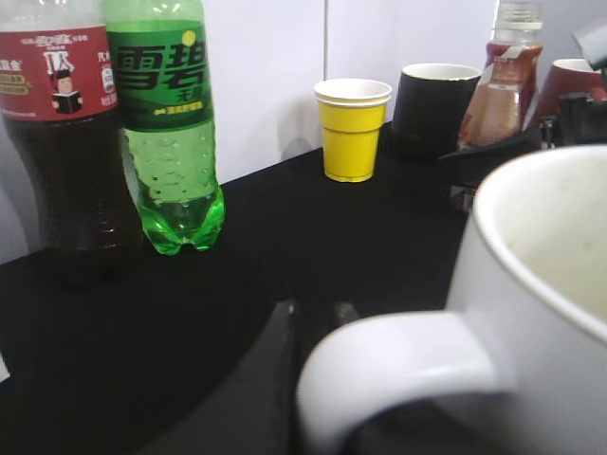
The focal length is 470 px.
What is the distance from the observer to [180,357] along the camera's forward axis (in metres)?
0.245

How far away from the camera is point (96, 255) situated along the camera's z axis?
284mm

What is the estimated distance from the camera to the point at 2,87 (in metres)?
0.241

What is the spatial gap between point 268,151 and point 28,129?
249 millimetres

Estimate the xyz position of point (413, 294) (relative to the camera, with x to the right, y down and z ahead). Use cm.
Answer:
(6.8, 5.1, 29.1)

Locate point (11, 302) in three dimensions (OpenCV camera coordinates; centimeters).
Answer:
(-17.6, 5.5, 28.4)

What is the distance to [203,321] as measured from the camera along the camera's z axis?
0.269m

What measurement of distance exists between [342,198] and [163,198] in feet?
0.528

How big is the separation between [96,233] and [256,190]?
0.552 feet

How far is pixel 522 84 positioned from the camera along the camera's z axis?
0.346 metres

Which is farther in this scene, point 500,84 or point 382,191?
point 382,191

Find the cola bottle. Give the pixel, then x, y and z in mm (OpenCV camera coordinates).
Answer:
[59,132], at (-131, -43, 253)

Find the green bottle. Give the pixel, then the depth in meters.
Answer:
(162, 123), 0.287 meters

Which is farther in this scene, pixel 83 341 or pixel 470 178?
pixel 470 178

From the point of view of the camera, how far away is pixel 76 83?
0.247m

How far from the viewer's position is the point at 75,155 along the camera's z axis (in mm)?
262

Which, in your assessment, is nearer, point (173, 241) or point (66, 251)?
point (66, 251)

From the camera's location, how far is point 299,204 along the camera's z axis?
15.81 inches

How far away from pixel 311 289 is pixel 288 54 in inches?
10.10
